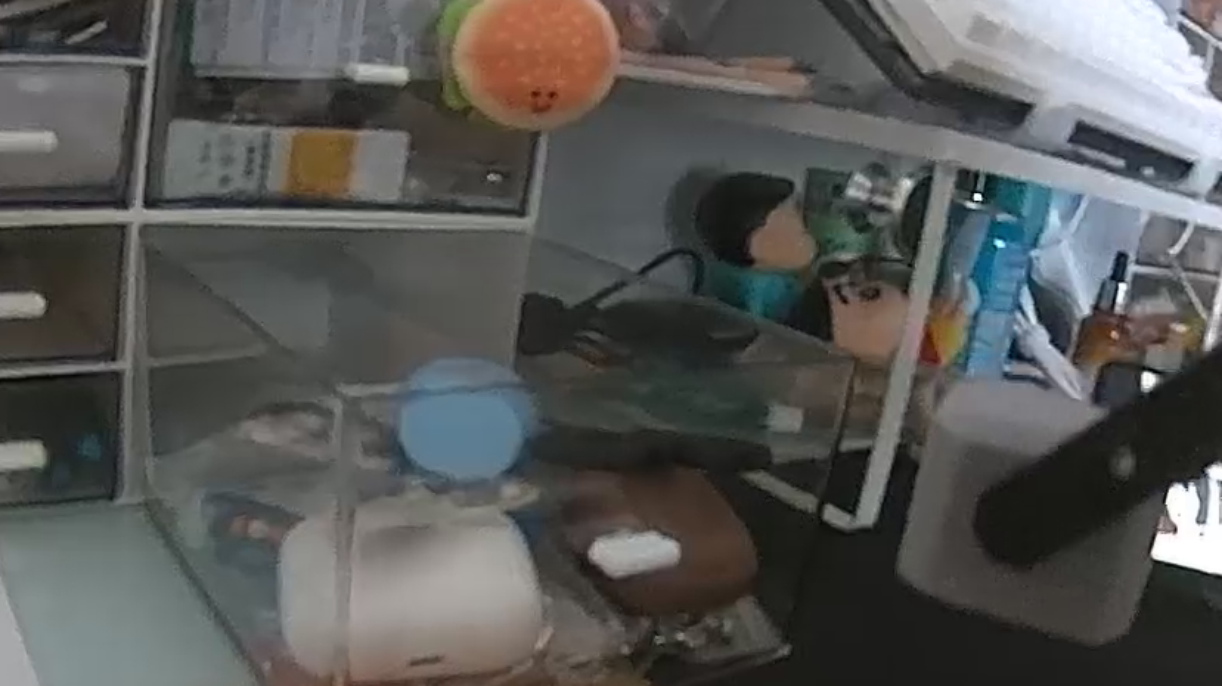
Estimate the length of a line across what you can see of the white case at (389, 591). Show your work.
Real size ≈ 5.8 cm
Opposite edges: (277, 600), (539, 581)
Apparent size = sqrt((539 - 277)^2 + (600 - 581)^2) = 263 px
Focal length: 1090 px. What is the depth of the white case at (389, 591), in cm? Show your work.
Distance from the camera = focal length * real size / apparent size = 1090 * 5.8 / 263 = 24.0 cm
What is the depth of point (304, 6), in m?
0.315
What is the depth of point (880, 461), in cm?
38.3
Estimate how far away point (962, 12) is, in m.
0.326
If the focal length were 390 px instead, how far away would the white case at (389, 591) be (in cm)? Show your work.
Distance from the camera = focal length * real size / apparent size = 390 * 5.8 / 263 = 8.6 cm
